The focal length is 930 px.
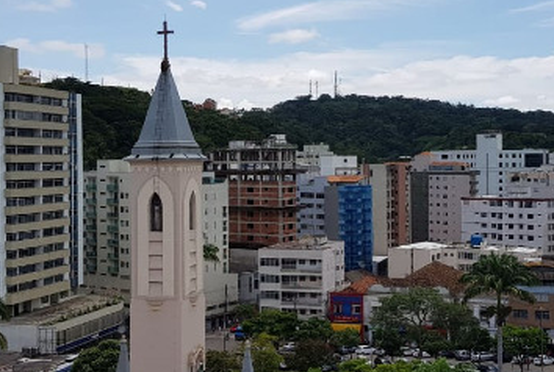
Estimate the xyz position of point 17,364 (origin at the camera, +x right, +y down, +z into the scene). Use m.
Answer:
(-17.67, 12.30, 64.81)

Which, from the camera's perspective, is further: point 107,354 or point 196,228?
point 107,354

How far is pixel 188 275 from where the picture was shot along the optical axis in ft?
98.8

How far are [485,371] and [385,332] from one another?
9.57 metres

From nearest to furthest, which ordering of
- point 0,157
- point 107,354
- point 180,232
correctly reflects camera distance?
point 180,232
point 107,354
point 0,157

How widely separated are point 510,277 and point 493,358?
2792 centimetres

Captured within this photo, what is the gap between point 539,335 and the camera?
7496 cm

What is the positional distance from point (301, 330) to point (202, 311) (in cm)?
4676

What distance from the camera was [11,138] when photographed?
79.4m

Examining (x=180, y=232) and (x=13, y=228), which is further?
(x=13, y=228)

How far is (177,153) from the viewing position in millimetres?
30095

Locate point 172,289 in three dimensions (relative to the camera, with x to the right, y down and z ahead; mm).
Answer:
(-3276, 3307, 29696)

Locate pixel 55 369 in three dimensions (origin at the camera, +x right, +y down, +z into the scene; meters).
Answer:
(-14.96, 12.50, 63.99)

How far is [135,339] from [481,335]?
51.3 m

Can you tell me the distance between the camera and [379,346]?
78472mm

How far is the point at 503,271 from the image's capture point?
52.3 meters

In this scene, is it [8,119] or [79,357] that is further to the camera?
[8,119]

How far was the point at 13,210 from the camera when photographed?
79097 millimetres

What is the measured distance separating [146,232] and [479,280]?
2844cm

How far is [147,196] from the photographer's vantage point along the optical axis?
99.7 feet

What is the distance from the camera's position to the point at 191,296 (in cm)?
3024

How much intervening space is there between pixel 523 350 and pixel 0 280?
4281 cm

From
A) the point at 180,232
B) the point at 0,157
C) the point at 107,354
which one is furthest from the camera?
the point at 0,157
